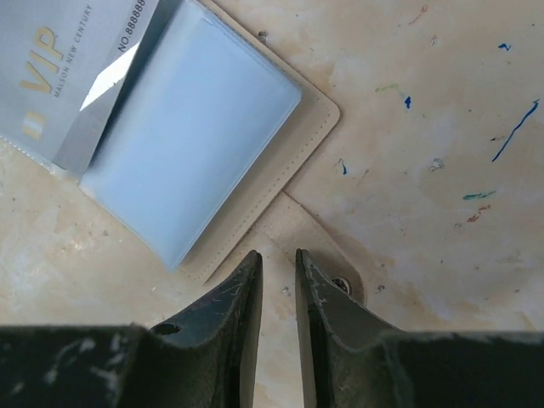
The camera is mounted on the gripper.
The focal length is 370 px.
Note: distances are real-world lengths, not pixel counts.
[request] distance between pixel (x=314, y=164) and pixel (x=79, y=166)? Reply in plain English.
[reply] Roughly 0.100 meters in a straight line.
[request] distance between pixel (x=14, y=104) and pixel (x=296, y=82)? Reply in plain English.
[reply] Roughly 0.115 meters in a straight line.
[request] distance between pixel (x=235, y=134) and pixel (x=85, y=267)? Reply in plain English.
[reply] Roughly 0.114 meters in a straight line.
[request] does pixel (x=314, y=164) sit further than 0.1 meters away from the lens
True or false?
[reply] true
